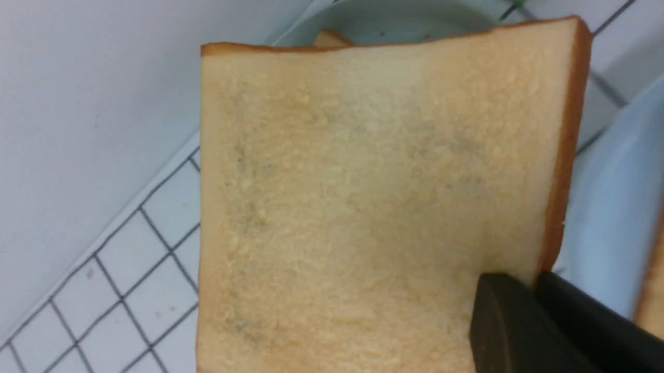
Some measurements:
Judging by eye, the point at column 234, row 113 is 4.6 in from the camera.
The direct distance between the point at column 279, row 136 and the slice near column 363, row 207 works out to 1.1 in.
Between the point at column 110, row 22 and the slice near column 363, row 207, the nearer to the camera turns out to be the slice near column 363, row 207.
The actual distance between the point at column 234, row 113 and the point at column 110, row 22 is close to 5.3 in.
The distance between the lens and the point at column 16, row 322 is 13.5 in.
The point at column 158, row 313 has a depth from the camera of 12.4 in.
The real-world distance between the point at column 158, row 313 and the point at column 332, row 262 is approximately 9.3 in.
Seen from the camera, the point at column 332, row 262 lies at a depth of 4.6 in.
